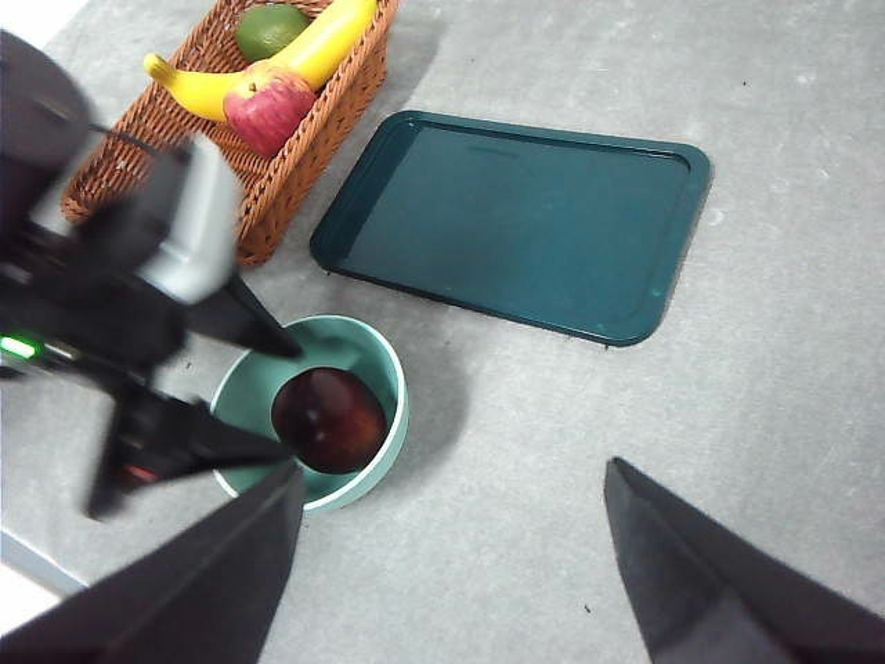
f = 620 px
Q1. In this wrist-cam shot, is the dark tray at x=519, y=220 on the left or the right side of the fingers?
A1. Easy: right.

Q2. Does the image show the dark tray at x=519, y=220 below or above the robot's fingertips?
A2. In the image, the dark tray at x=519, y=220 is above the robot's fingertips.

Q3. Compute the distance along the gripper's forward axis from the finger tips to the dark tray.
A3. 0.343m from the fingertips.

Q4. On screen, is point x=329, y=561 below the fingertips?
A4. Yes.

